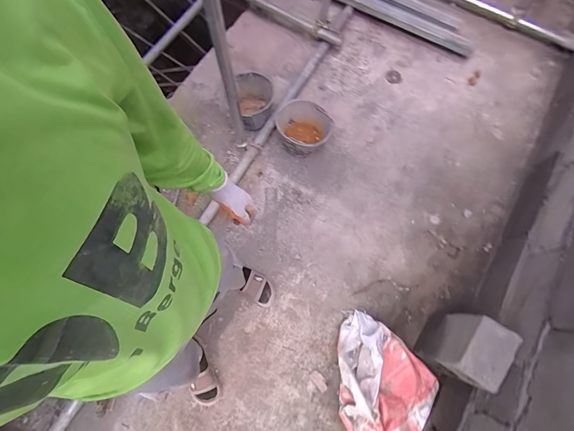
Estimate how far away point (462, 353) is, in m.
1.038
